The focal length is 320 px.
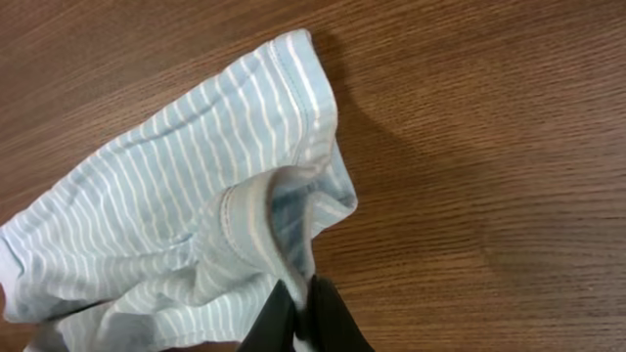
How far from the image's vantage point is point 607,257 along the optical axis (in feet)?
0.450

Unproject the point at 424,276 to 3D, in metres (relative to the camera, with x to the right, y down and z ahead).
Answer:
(0.058, 0.052, 0.161)

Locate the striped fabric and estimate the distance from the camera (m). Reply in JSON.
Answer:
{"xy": [186, 196], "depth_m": 0.192}

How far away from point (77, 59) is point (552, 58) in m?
0.278

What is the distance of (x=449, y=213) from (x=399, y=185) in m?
0.027

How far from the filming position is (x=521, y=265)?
0.147 m

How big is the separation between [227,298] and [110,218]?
0.097 m

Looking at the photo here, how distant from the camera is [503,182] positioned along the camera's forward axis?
0.481ft

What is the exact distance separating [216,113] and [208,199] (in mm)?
51

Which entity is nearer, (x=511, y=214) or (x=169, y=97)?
(x=511, y=214)

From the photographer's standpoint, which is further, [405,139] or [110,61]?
[110,61]

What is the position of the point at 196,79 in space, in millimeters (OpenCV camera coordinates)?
(-68, -57, 190)

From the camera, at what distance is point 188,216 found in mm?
193

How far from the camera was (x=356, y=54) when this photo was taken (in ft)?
0.529

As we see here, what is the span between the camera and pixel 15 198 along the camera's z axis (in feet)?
0.812

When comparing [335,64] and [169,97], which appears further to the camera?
[169,97]

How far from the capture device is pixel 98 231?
21.2cm

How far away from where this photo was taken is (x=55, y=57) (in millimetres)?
222
